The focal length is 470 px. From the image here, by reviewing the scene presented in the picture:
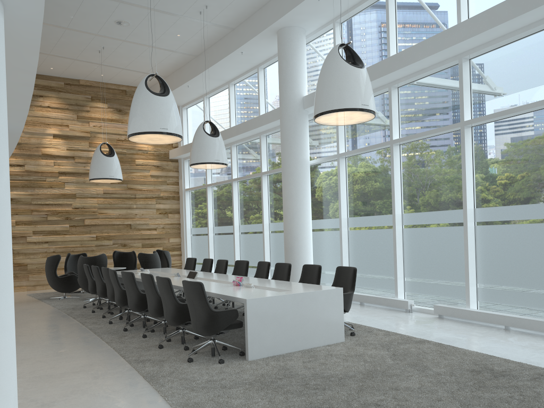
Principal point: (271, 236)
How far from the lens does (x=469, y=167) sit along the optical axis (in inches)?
299

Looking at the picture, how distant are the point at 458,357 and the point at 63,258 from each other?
13.0 metres

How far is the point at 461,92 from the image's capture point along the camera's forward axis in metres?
7.57

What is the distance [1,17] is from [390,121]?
281 inches

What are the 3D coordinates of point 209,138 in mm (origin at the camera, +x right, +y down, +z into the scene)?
(-1397, -2181, 10457)

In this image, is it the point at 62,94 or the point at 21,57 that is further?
the point at 62,94

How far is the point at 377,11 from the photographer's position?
30.8ft

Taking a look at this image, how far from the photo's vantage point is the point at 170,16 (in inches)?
436

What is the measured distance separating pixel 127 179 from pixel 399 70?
415 inches

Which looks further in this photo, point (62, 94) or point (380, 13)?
point (62, 94)

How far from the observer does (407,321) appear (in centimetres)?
770

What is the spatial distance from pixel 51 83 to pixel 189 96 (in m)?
4.28

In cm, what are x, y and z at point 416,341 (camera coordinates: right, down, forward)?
(191, 138, 622)

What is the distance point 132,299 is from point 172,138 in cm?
266

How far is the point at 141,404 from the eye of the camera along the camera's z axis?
4251mm

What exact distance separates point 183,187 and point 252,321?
1189 cm

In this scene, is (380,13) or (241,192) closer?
(380,13)

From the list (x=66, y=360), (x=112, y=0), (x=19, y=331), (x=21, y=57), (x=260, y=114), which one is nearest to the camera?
(x=21, y=57)

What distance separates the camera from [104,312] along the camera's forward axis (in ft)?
29.2

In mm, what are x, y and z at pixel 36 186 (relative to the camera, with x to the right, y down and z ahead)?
(-7251, -1539, 14531)

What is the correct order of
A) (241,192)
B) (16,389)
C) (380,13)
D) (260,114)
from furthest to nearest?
(241,192) > (260,114) > (380,13) > (16,389)

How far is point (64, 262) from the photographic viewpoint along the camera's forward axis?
14.9 metres

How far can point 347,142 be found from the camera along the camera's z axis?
10300mm
